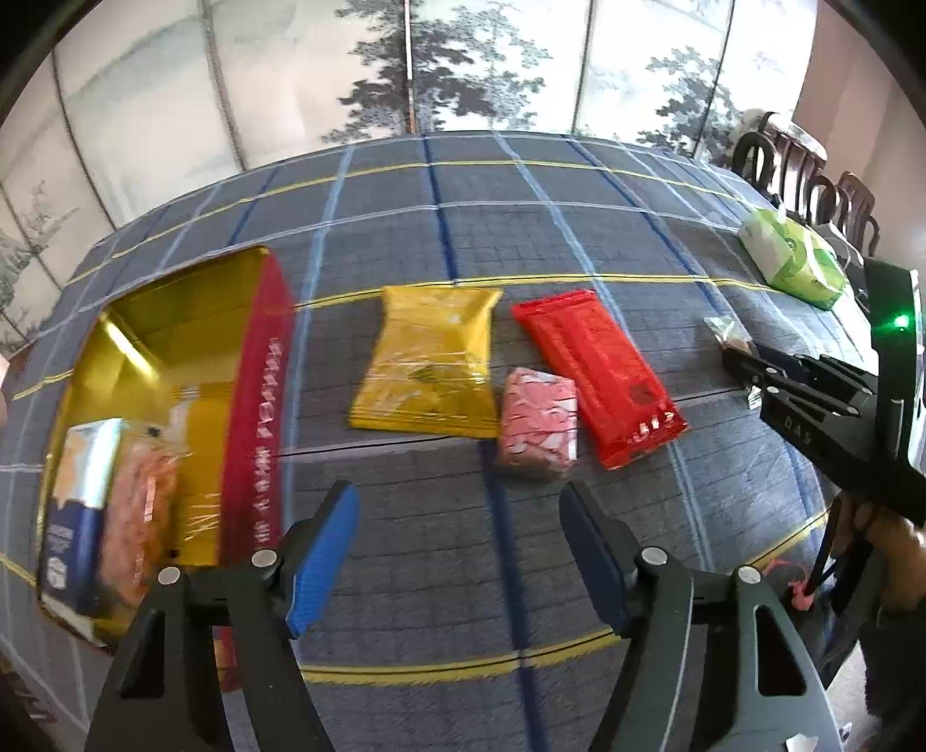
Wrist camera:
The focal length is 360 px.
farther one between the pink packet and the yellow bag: the yellow bag
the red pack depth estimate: 18 cm
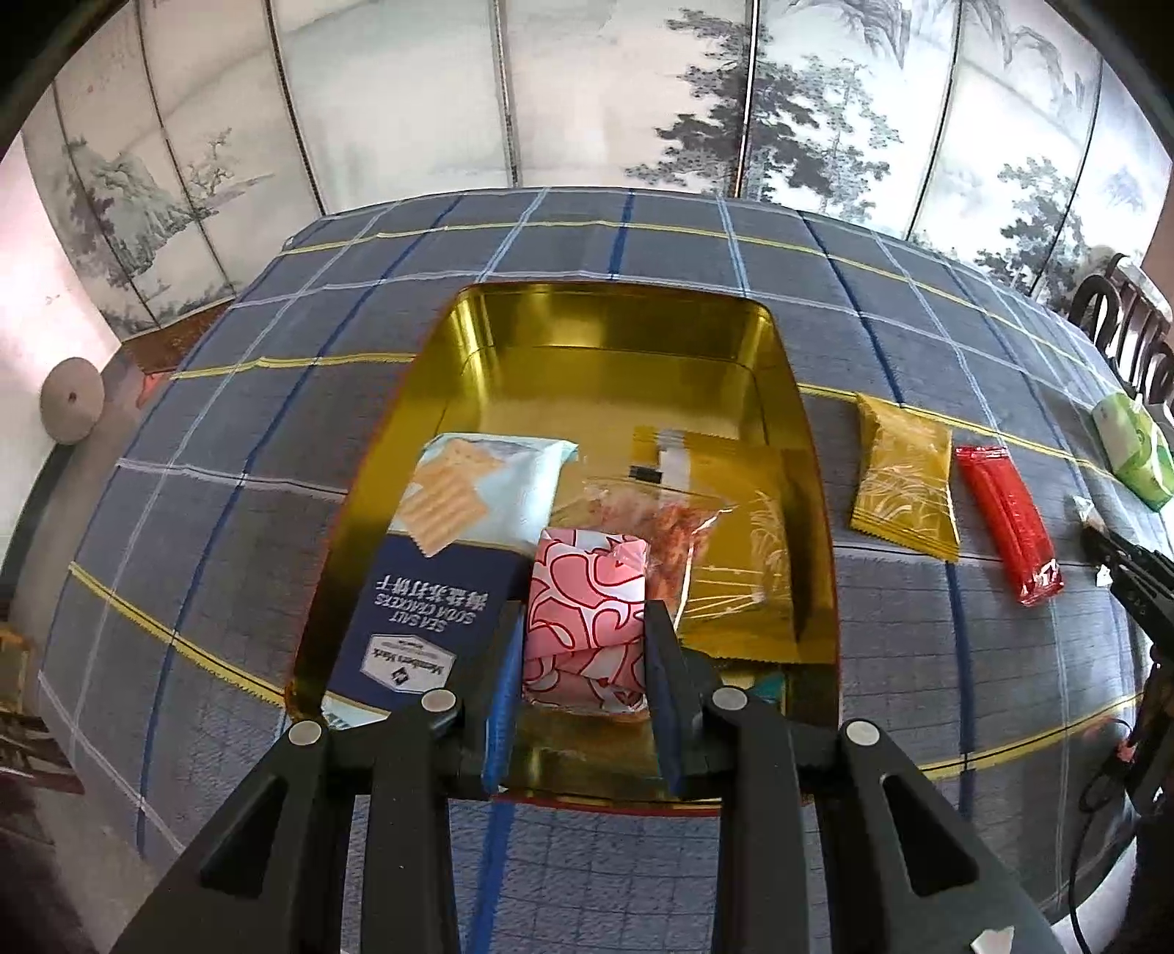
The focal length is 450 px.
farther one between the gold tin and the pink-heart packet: the gold tin
